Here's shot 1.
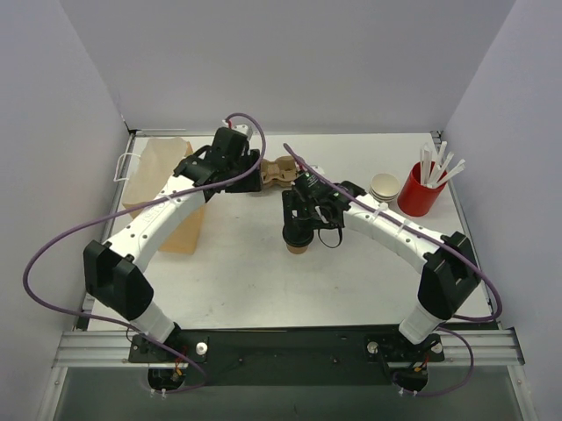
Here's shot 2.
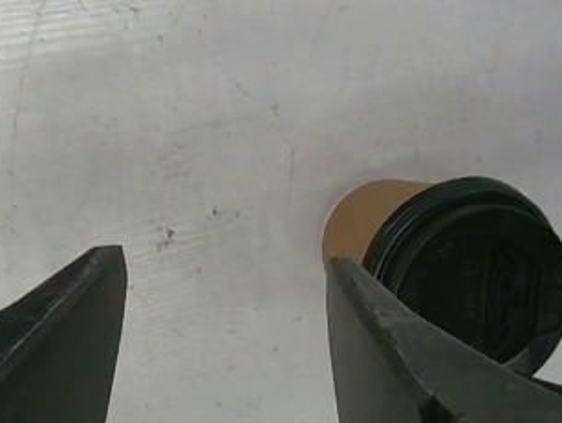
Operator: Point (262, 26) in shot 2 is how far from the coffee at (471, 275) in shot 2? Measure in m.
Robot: roughly 0.148m
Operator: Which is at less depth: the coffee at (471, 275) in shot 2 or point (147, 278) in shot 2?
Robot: the coffee at (471, 275) in shot 2
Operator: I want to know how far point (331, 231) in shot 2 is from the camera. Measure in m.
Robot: roughly 0.356m
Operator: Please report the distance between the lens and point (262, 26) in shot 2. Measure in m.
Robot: roughly 0.335m
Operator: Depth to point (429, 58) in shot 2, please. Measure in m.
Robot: roughly 0.364m
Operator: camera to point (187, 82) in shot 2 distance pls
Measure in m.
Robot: roughly 0.330m
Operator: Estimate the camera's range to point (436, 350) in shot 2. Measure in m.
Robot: roughly 0.094m
